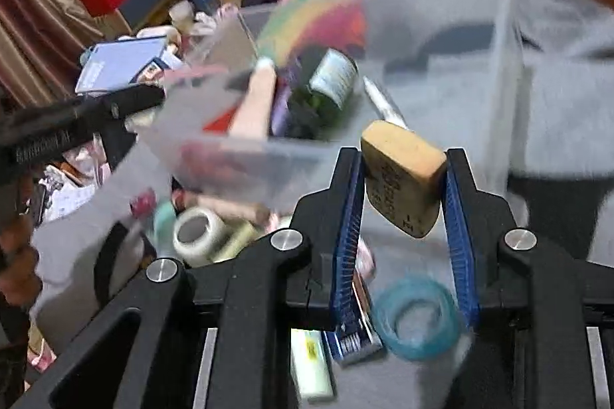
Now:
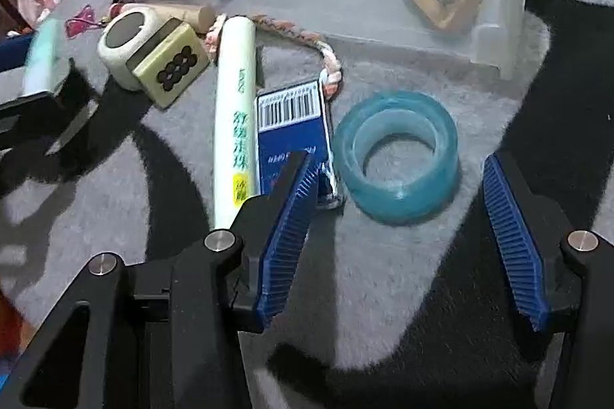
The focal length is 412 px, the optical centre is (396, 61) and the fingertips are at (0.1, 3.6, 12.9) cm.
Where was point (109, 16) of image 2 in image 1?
[172, 205]
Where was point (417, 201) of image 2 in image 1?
[433, 346]
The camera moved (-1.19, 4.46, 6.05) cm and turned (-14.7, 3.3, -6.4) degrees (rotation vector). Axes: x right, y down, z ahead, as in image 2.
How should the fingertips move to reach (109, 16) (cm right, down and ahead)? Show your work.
In image 1: (172, 205)
Lens distortion: too large to triangulate
Estimated depth: about 20.6 cm
Right of the camera: about -17.6 cm
Down from the camera: about -2.8 cm
Offset = (right, down, depth) - fingertips = (-17.6, -2.8, 20.6) - (0.1, 3.6, 12.9) = (-17.7, -6.4, 7.7) cm
Is that point where the fingertips would close? no
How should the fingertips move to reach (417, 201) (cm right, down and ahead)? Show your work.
In image 1: (433, 346)
Lens distortion: significant, but it mostly cancels in the depth
With the camera's turn undone = (433, 346) rotated by (14.7, -3.3, 6.4) degrees = (383, 211)
Disparity in x = 383 - 417 = -34 px
Pixels from centre = 383 - 396 = -13 px
Depth = (focal length * move right - pixels from centre * move ahead) / disparity = (412 * (-1.19) - (-13) * 6.05) / (-34) = (-490.28 - (-78.65)) / (-34) = -411.63 / (-34) = 12.1 cm
Right of the camera: about 0.7 cm
Down from the camera: about 4.3 cm
Offset = (right, down, depth) - fingertips = (0.7, 4.3, 12.1) - (0.1, 3.6, 12.9) = (0.6, 0.7, -0.8) cm
Is that point where the fingertips would close? yes
